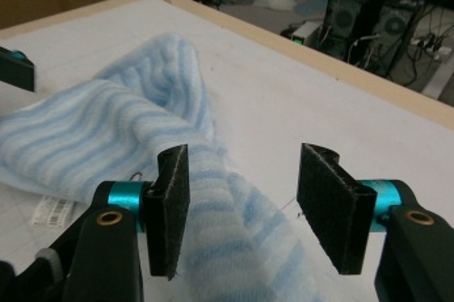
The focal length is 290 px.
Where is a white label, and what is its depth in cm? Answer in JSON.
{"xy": [55, 212], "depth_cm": 21.1}
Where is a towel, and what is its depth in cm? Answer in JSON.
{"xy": [226, 230], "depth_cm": 16.4}
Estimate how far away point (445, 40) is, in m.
1.567
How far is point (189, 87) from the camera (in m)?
0.256
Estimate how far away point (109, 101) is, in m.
0.233
